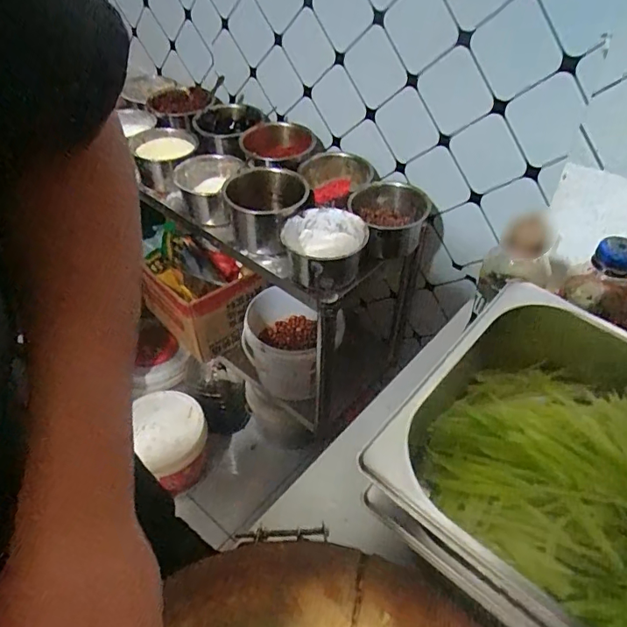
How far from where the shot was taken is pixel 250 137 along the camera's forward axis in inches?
39.11

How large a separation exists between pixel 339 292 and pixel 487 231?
11.09 inches

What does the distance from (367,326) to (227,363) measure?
1.284ft

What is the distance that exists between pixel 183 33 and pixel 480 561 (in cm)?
119.7

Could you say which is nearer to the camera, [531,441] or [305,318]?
[531,441]

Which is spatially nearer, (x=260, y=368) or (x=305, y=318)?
(x=260, y=368)

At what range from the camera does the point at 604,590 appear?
0.364 meters

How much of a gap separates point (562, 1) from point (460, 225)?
437 mm

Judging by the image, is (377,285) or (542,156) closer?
(542,156)

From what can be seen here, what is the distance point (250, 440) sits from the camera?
58.98 inches

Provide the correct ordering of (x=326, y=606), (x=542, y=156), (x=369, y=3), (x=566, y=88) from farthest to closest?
1. (x=542, y=156)
2. (x=369, y=3)
3. (x=566, y=88)
4. (x=326, y=606)

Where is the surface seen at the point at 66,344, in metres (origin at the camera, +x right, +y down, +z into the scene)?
(-0.128, 0.016, 0.261)

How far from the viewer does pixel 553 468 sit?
15.74 inches

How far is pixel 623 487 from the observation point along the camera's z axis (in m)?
0.380

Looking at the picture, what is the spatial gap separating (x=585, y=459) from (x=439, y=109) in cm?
69.3

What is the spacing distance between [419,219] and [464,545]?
0.637 metres

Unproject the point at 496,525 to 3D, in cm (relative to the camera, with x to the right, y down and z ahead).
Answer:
(14.5, 16.9, 40.0)

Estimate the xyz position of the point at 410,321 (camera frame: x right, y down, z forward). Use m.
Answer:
(0.217, 0.019, 1.128)

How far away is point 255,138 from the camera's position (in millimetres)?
992

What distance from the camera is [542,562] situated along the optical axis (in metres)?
0.374

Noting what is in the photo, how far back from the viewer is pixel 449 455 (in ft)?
1.436

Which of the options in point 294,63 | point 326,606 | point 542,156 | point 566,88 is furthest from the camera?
point 294,63

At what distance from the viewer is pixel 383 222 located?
92.2cm
